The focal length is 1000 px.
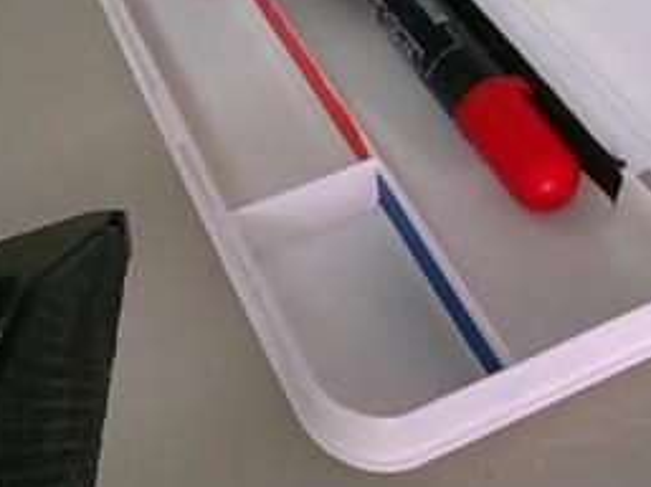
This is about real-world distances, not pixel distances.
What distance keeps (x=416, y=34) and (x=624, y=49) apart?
0.172ft

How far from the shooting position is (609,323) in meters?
0.200

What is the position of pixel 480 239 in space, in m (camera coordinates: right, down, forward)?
(0.036, -0.001, 0.234)

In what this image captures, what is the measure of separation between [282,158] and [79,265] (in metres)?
0.168

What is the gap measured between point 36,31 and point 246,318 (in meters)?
0.124

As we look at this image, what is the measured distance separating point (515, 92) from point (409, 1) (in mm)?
44

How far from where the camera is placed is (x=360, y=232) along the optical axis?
0.235 metres

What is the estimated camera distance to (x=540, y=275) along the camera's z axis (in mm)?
227

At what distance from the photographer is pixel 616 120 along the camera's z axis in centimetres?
24.2

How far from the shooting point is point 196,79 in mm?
274

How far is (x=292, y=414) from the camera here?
0.693 ft

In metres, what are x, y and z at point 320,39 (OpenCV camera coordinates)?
(-0.002, -0.058, 0.280)

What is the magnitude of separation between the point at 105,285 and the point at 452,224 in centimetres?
15.1

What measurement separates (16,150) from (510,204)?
129 millimetres

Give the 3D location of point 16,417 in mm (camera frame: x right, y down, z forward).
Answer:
(-21, 12, 71)

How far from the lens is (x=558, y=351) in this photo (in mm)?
195

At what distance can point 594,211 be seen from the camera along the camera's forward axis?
236 mm

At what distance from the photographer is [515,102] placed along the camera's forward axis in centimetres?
23.6
